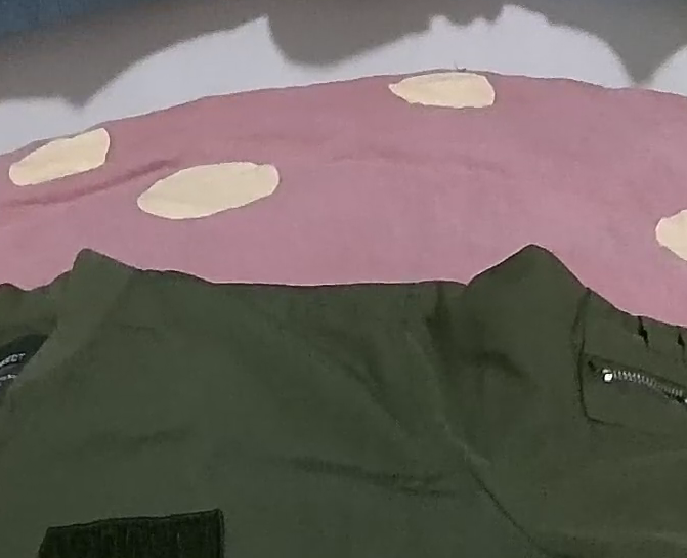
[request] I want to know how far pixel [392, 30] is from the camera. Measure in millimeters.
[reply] 799 millimeters
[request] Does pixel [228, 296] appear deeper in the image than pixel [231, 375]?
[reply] Yep
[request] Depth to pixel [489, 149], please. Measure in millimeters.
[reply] 485 millimeters
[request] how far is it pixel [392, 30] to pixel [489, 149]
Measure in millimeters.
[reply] 391 millimeters
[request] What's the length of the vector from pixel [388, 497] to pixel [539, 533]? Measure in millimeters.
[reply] 51 millimeters
